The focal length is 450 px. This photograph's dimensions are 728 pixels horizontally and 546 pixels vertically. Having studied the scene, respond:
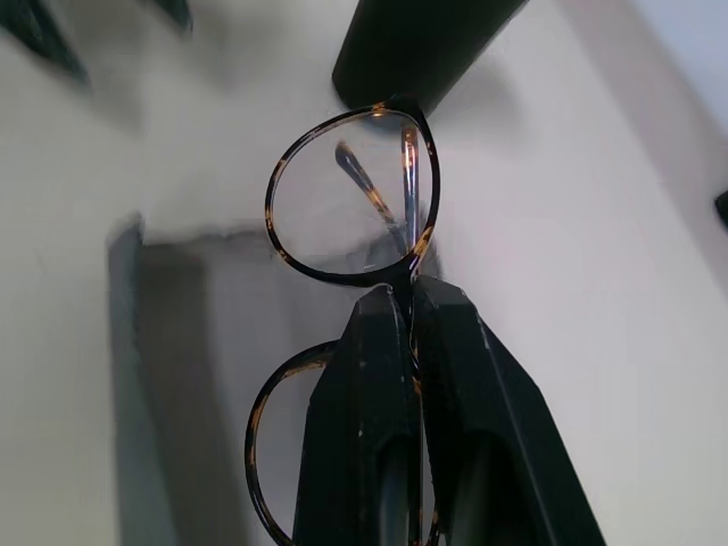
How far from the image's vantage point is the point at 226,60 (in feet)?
0.738

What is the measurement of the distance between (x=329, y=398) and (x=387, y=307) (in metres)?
0.022

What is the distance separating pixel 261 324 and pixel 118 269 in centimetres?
5.3

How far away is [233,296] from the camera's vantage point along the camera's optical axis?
16.8cm

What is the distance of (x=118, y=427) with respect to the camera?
13.3cm

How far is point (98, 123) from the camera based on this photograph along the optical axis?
0.179 m

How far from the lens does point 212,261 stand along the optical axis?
0.561 ft

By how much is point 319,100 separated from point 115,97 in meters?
0.101

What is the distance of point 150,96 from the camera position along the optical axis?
19.6cm

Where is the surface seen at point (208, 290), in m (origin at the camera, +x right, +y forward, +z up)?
(-0.055, 0.166, -0.007)

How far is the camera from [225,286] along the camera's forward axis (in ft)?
0.554

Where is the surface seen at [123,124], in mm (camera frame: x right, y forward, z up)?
(-97, 184, 61)

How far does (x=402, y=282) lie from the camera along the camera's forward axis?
10.2 centimetres

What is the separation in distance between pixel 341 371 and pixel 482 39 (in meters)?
0.188

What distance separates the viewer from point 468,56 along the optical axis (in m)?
0.209

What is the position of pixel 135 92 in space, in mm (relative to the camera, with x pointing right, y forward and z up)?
(-97, 193, 78)

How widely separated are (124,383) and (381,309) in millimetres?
101

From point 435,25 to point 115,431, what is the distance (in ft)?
0.631
